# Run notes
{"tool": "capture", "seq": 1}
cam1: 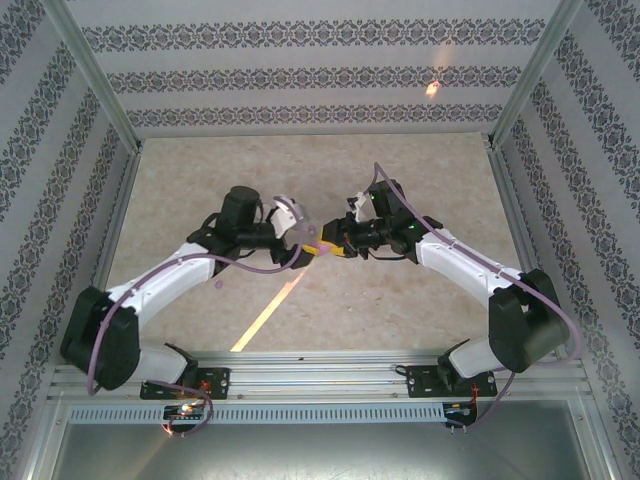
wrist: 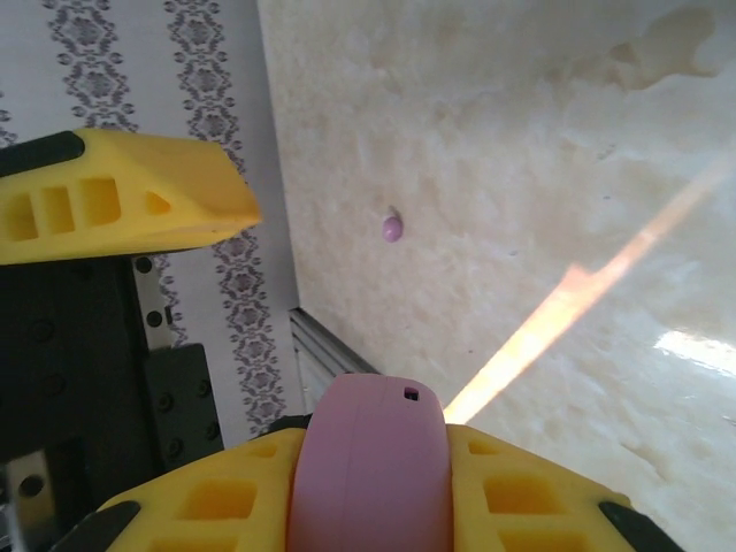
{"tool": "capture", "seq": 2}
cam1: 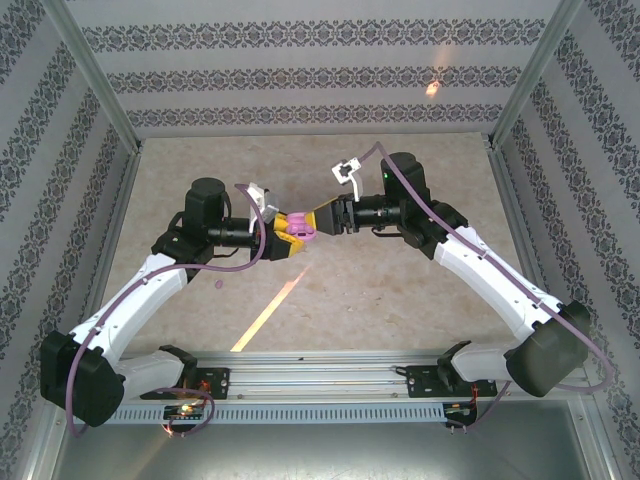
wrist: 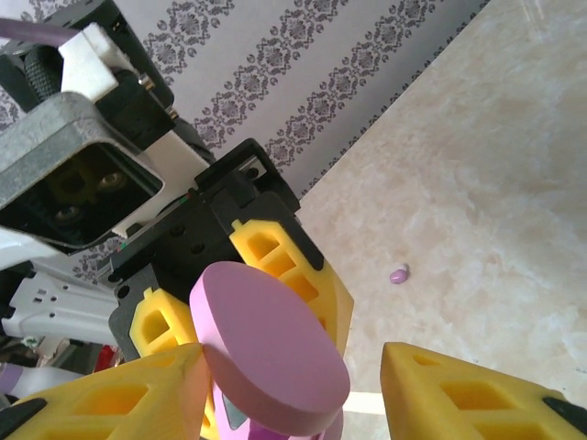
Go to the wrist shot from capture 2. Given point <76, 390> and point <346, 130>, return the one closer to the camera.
point <76, 390>
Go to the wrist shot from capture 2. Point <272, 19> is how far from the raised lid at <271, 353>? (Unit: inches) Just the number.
25.0
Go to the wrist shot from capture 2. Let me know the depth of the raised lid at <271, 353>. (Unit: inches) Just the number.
3.5
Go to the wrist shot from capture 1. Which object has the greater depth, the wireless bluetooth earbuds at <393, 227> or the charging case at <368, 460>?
wireless bluetooth earbuds
